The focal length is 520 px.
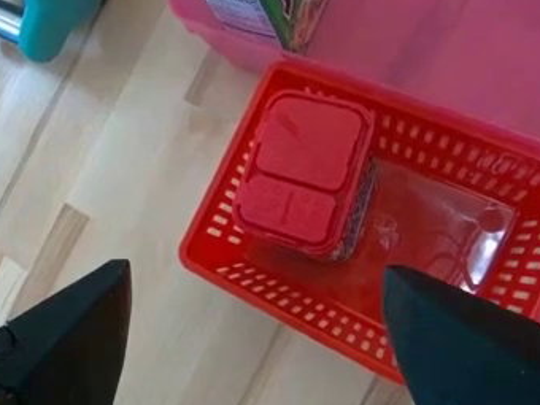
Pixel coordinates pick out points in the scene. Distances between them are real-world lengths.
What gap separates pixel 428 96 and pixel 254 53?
0.10 meters

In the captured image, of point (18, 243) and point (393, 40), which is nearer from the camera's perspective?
point (393, 40)

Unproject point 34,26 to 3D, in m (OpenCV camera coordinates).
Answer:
(-0.145, -0.108, 0.298)

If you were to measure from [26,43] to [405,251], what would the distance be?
25.7cm

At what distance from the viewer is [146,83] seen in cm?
33.5

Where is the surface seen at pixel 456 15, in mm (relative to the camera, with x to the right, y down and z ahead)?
(104, -106, 300)

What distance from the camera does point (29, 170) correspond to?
1.126 ft

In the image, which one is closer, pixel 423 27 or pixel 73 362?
pixel 73 362

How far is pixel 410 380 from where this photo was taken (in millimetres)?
99

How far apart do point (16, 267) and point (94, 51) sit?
0.16 m

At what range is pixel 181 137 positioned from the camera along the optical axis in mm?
323

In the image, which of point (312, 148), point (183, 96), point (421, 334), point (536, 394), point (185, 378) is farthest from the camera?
point (183, 96)

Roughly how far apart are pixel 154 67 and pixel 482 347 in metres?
0.30

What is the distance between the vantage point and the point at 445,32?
30.0cm

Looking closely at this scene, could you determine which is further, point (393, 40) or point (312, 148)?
point (393, 40)

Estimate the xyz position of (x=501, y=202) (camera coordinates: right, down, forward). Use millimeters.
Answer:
(115, 0, 274)

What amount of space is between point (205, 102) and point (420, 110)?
0.14 meters

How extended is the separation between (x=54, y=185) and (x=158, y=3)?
143 millimetres

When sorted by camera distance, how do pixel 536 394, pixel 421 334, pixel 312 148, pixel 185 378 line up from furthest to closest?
1. pixel 185 378
2. pixel 312 148
3. pixel 421 334
4. pixel 536 394

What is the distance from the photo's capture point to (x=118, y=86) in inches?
13.36

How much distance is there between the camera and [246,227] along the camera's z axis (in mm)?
219

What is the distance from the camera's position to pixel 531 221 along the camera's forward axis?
25.8 centimetres

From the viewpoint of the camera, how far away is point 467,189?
11.01 inches
